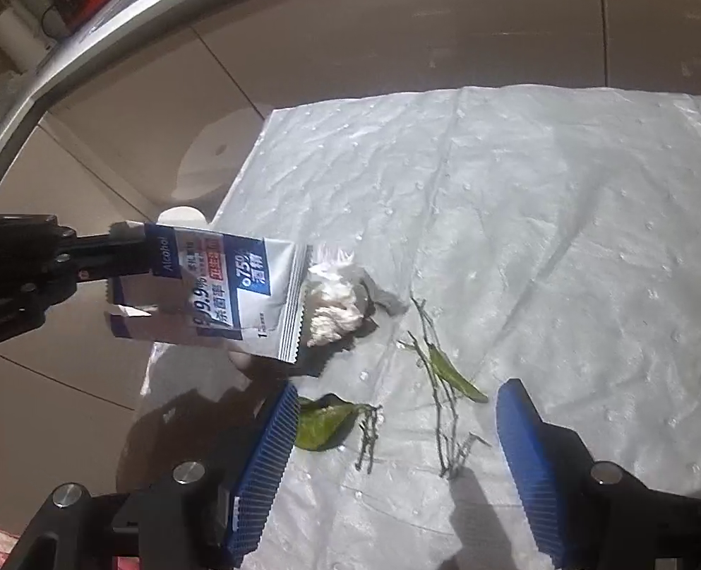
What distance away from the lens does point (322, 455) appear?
0.764 ft

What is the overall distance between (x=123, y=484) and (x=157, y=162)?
66.6cm

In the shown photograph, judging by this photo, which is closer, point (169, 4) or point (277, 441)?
point (277, 441)

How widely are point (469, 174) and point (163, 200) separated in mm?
869

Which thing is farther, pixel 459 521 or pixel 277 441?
pixel 459 521

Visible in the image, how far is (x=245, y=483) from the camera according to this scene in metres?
0.082

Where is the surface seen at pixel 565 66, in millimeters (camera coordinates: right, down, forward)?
(200, -210, 339)

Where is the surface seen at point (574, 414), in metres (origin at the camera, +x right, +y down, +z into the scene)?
(0.108, 0.064, 0.185)

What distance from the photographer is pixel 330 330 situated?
25.4cm

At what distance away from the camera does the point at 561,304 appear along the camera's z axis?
0.695ft

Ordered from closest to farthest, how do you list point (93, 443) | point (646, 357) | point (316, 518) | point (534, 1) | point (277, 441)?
point (277, 441) → point (646, 357) → point (316, 518) → point (534, 1) → point (93, 443)

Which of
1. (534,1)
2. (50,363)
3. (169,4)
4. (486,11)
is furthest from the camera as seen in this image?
(50,363)

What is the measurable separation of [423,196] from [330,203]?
0.240 feet

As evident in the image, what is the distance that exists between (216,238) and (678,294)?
0.812 feet

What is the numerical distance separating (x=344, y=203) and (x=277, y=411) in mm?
226

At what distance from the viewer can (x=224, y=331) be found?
233 millimetres

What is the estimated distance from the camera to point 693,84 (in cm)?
28.1

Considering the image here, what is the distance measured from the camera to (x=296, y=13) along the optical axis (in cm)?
38.8

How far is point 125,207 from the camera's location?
93.1cm

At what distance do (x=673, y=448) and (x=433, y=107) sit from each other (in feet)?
0.957

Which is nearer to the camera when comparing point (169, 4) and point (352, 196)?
point (352, 196)

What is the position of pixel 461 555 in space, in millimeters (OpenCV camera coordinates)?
(51, 132, 178)

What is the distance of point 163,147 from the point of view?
2.387ft
